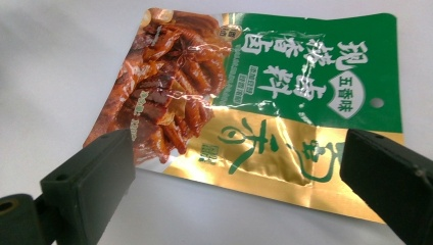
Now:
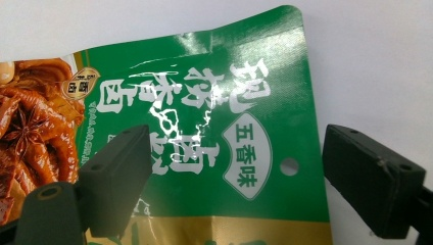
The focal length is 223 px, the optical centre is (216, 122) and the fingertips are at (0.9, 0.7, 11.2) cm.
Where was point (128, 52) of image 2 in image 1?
[265, 20]
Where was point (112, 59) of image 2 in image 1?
[254, 22]
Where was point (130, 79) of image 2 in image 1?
[267, 36]
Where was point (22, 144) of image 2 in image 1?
[182, 60]
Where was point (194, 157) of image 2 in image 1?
[308, 90]
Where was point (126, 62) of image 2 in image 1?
[263, 26]
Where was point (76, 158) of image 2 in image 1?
[224, 75]
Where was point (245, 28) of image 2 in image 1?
[353, 22]
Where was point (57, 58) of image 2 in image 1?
[207, 15]
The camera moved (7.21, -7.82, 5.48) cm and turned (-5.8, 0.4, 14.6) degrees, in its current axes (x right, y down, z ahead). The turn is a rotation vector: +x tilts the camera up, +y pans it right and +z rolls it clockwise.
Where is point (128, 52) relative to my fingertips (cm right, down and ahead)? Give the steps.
Same point in image 1: (265, 20)
Lens distortion: small
With the camera's turn undone = (265, 20) rotated by (5.8, -0.4, -14.6) degrees = (234, -18)
Parallax in x = 234 − 128 = 106 px
Pixels from centre = 234 − 216 = 18 px
Depth = (focal length × move right − pixels from centre × move ahead) ÷ parallax = (223 × 7.21 − 18 × 5.48) ÷ 106 = (1607.83 − 98.64) ÷ 106 = 1509.19 ÷ 106 = 14.2 cm
Right of the camera = (x − centre x) × depth ÷ focal length = (128 − 216) × 14.2 ÷ 223 = -5.6 cm
Down from the camera = (y − centre y) × depth ÷ focal length = (52 − 122) × 14.2 ÷ 223 = -4.5 cm
Offset = (right, down, depth) − fingertips = (-5.6, -4.5, 14.2) − (0.9, 0.7, 11.2) = (-6.5, -5.2, 3.0) cm
Between the fingers? no
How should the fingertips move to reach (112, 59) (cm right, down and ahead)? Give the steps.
Same point in image 1: (254, 22)
Lens distortion: small
With the camera's turn undone = (254, 22) rotated by (5.8, -0.4, -14.6) degrees = (224, -13)
Parallax in x = 224 − 112 = 112 px
Pixels from centre = 224 − 216 = 8 px
Depth = (focal length × move right − pixels from centre × move ahead) ÷ parallax = (223 × 7.21 − 8 × 5.48) ÷ 112 = (1607.83 − 43.84) ÷ 112 = 1563.99 ÷ 112 = 14.0 cm
Right of the camera = (x − centre x) × depth ÷ focal length = (112 − 216) × 14.0 ÷ 223 = -6.5 cm
Down from the camera = (y − centre y) × depth ÷ focal length = (59 − 122) × 14.0 ÷ 223 = -4.0 cm
Offset = (right, down, depth) − fingertips = (-6.5, -4.0, 14.0) − (0.9, 0.7, 11.2) = (-7.4, -4.7, 2.8) cm
Between the fingers? no
